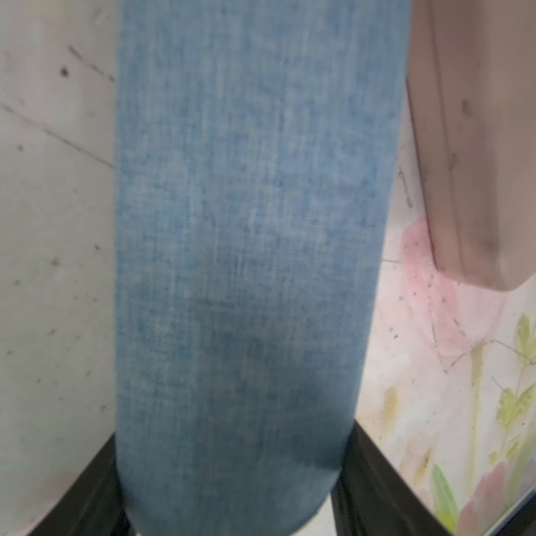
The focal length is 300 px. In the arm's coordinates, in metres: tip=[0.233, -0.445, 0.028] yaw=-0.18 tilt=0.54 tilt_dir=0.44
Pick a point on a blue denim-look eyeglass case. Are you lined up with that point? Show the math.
Blue denim-look eyeglass case: pixel (243, 259)
Spot straight below the gripper: (220, 410)
Offset right in the image: about -0.012 m, after correcting for the viewing angle (in raw pixels, the point is right of the landing spot)
Offset up in the image: about 0.057 m
Image right, in the arm's axes = (cos(yaw), sin(yaw)) = (cos(-0.18), sin(-0.18)) = (0.984, -0.179)
Image up, in the arm's axes = (-sin(yaw), cos(yaw)) = (0.179, 0.984)
Move = offset right * image right + offset up * image up = -0.012 * (0.984, -0.179) + 0.057 * (0.179, 0.984) = (-0.002, 0.058) m
Target = tip + move = (0.233, -0.445) + (-0.002, 0.058) = (0.231, -0.387) m
Length of the move = sqrt((-0.002)^2 + 0.058^2) = 0.058 m
Lined up (within 0.02 m)? 0.058 >= 0.02, so no
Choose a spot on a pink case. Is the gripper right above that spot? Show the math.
Pink case: pixel (494, 139)
Spot straight below the gripper: (220, 410)
Offset right in the image: about 0.089 m
Offset up in the image: about 0.087 m
Image right, in the arm's axes = (cos(yaw), sin(yaw)) = (cos(-0.18), sin(-0.18)) = (0.984, -0.179)
Image up, in the arm's axes = (-sin(yaw), cos(yaw)) = (0.179, 0.984)
Move = offset right * image right + offset up * image up = 0.089 * (0.984, -0.179) + 0.087 * (0.179, 0.984) = (0.103, 0.070) m
Target = tip + move = (0.233, -0.445) + (0.103, 0.070) = (0.336, -0.375) m
Length of the move = sqrt(0.103^2 + 0.070^2) = 0.125 m
Lined up (within 0.02 m)? 0.125 >= 0.02, so no
